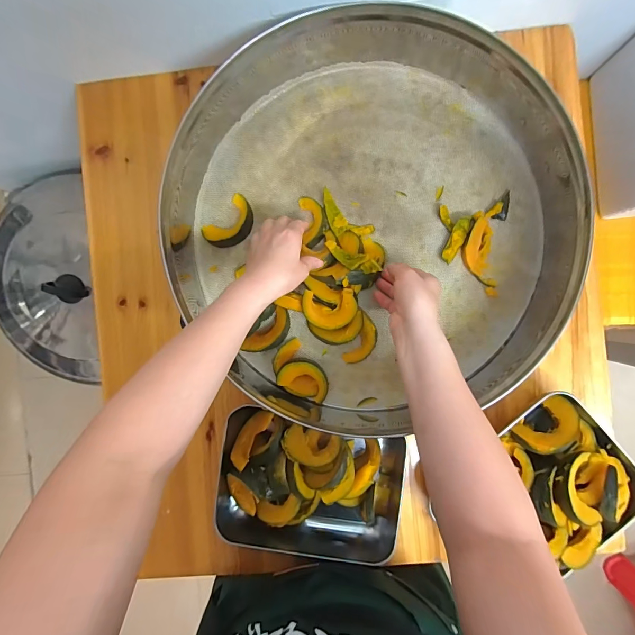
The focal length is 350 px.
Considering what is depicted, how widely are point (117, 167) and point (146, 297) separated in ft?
0.67

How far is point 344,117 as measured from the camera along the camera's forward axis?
1.626ft

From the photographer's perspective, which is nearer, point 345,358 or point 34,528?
point 34,528

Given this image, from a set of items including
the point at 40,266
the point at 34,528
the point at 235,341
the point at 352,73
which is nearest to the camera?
the point at 34,528

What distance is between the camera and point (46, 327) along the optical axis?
0.97 meters

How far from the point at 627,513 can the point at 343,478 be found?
0.38 m

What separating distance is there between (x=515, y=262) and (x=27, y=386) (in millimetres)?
2025

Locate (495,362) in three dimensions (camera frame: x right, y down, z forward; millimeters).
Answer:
(256, 63, 487)

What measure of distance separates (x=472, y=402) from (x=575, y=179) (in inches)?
11.58

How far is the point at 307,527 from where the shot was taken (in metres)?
0.54

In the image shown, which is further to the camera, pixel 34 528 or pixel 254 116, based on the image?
pixel 254 116

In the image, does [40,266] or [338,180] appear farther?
[40,266]

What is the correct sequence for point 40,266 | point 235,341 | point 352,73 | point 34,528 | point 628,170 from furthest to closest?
point 40,266, point 628,170, point 352,73, point 235,341, point 34,528

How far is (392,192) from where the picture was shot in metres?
0.50

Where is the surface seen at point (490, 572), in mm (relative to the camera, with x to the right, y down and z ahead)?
(131, 191, 263)

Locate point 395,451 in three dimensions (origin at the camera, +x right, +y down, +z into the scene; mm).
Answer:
(114, 191, 500)

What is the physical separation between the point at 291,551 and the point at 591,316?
55.8 centimetres

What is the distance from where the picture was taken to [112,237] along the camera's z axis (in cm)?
54.2

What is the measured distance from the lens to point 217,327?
33.5 centimetres

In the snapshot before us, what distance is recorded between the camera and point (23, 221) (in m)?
0.82

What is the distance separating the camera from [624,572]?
1.16 meters

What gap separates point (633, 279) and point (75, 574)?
898 mm

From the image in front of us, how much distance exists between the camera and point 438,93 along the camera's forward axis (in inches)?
18.99
